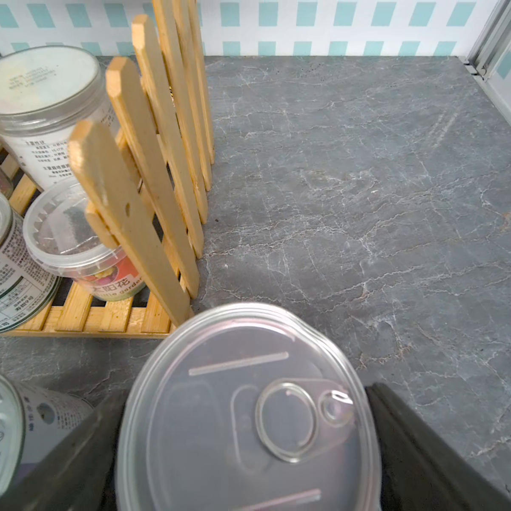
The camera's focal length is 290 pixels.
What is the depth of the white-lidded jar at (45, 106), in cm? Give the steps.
Real span ≈ 8.4 cm
Opposite edges: (3, 142), (98, 63)
Apparent span = √((98 - 3)² + (142 - 63)²) = 124 px
Distance from the camera = focal length · real span / apparent span = 290 · 8.4 / 124 = 19.6 cm
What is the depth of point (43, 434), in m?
0.134
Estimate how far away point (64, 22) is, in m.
0.472
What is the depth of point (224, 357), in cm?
9.5
